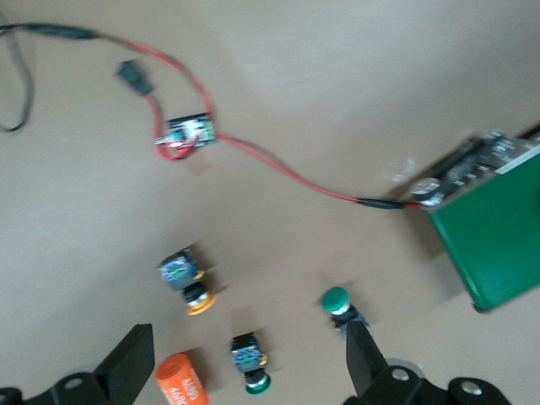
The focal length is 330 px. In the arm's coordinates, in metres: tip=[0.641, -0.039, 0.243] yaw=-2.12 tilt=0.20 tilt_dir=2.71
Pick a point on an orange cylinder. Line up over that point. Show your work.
Orange cylinder: pixel (179, 383)
Where the gripper would land: (258, 198)
Offset right in the image ~ -0.113 m
Offset up in the image ~ -0.237 m
Image right, in the arm's axes = (cos(yaw), sin(yaw)) = (cos(-2.12), sin(-2.12)) = (-0.522, -0.853)
Image up, in the arm's axes = (-sin(yaw), cos(yaw)) = (0.853, -0.522)
Move = offset right * image right + offset up * image up = -0.113 * (-0.522, -0.853) + (-0.237) * (0.853, -0.522) = (-0.143, 0.220) m
Target = tip + move = (0.641, -0.039) + (-0.143, 0.220) = (0.498, 0.181) m
Distance to move = sqrt((-0.143)**2 + 0.220**2) = 0.262 m
Lined up already (within 0.02 m)? 0.262 >= 0.02, so no
